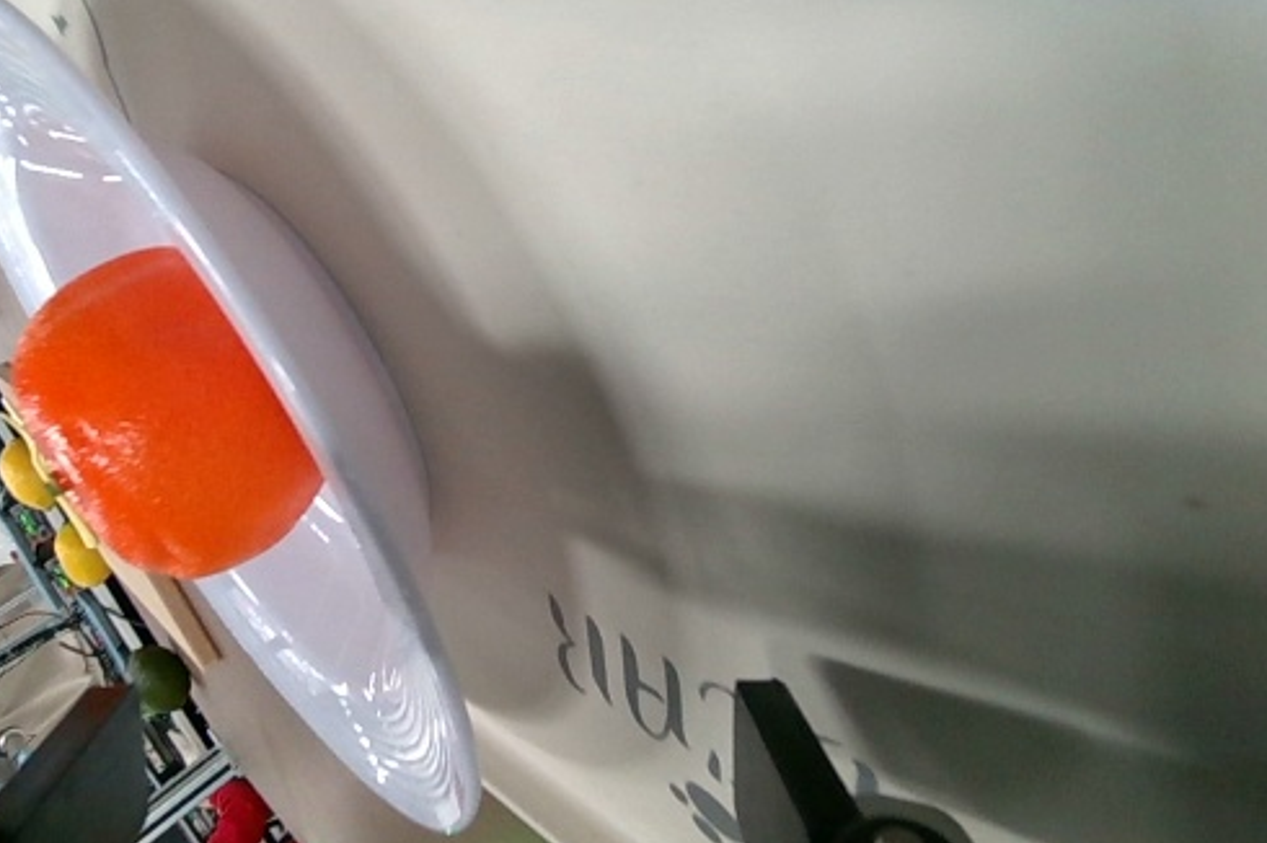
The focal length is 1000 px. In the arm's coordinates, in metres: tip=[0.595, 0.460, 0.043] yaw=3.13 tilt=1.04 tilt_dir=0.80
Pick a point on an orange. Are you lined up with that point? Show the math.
Orange: at (148, 409)
Spot straight below the gripper: (444, 691)
Offset right in the picture ≈ -0.083 m
Offset up in the picture ≈ 0.005 m
Picture right, in the arm's axes = (cos(yaw), sin(yaw)) = (cos(3.13), sin(3.13)) = (-1.000, 0.012)
Picture up, in the arm's axes = (-sin(yaw), cos(yaw)) = (-0.012, -1.000)
Move = offset right × picture right + offset up × picture up = -0.083 × (-1.000, 0.012) + 0.005 × (-0.012, -1.000) = (0.083, -0.006) m
Target = tip + move = (0.595, 0.460) + (0.083, -0.006) = (0.678, 0.454) m
Distance to move = √(0.083² + (-0.006)²) = 0.083 m
Lined up (within 0.02 m)? 0.083 ≥ 0.02, so no
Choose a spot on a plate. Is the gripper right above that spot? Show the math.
Plate: at (68, 190)
Spot straight below the gripper: (444, 691)
Offset right in the picture ≈ -0.164 m
Offset up in the picture ≈ 0.004 m
Picture right, in the arm's axes = (cos(yaw), sin(yaw)) = (cos(3.13), sin(3.13)) = (-1.000, 0.012)
Picture up, in the arm's axes = (-sin(yaw), cos(yaw)) = (-0.012, -1.000)
Move = offset right × picture right + offset up × picture up = -0.164 × (-1.000, 0.012) + 0.004 × (-0.012, -1.000) = (0.164, -0.006) m
Target = tip + move = (0.595, 0.460) + (0.164, -0.006) = (0.759, 0.454) m
Distance to move = √(0.164² + (-0.006)²) = 0.164 m
Lined up (within 0.02 m)? 0.164 ≥ 0.02, so no
